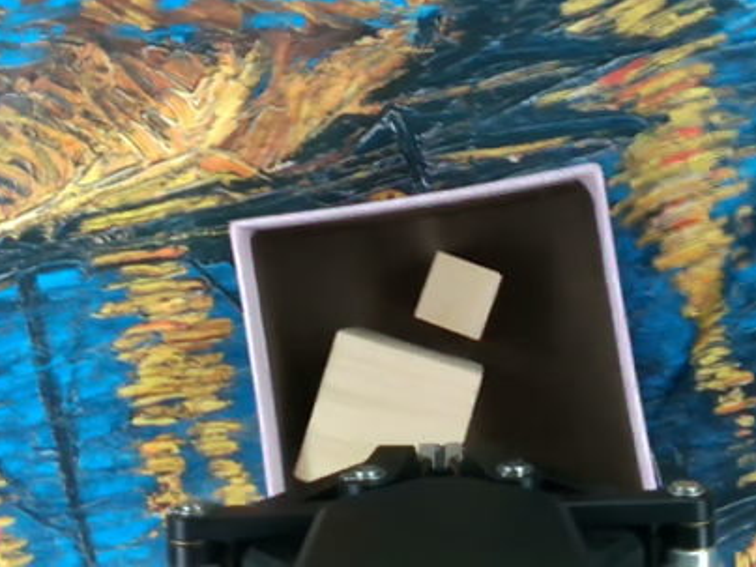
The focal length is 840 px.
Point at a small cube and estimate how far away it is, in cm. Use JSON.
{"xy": [459, 296], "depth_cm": 36.7}
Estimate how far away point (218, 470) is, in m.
0.395
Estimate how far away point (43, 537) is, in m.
0.398
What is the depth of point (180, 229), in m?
0.402
